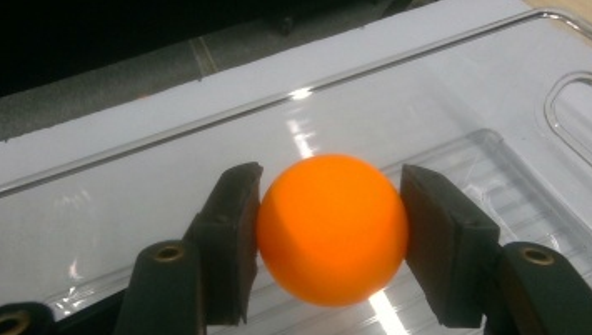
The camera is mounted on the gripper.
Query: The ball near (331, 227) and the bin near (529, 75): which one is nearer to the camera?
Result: The ball sits closer.
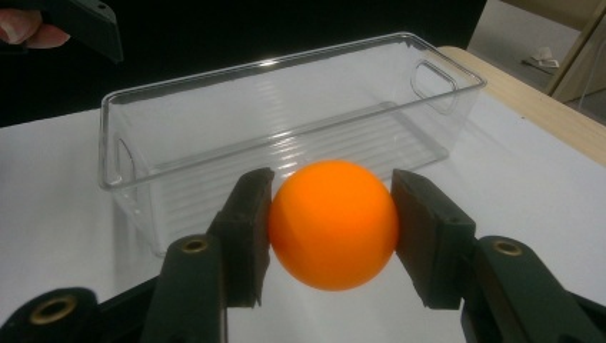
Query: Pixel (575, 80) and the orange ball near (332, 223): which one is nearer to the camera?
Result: The orange ball near (332, 223) sits closer.
